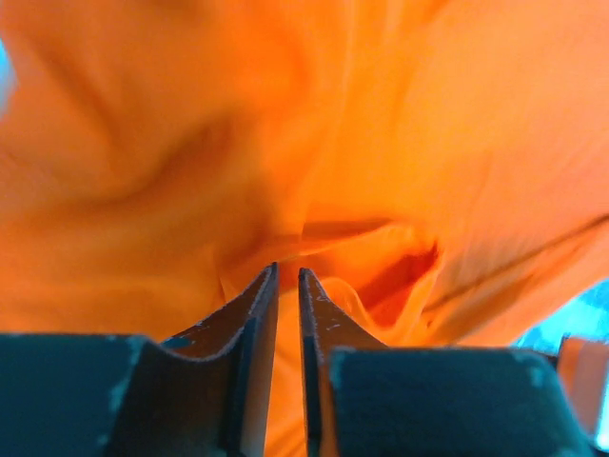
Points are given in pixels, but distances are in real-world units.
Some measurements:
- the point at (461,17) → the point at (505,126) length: 87mm.
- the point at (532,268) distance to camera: 342mm.
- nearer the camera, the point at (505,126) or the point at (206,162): The point at (206,162).
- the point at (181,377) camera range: 44mm.
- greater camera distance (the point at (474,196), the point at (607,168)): The point at (607,168).
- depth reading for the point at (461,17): 186mm.
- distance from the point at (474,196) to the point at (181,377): 254mm.
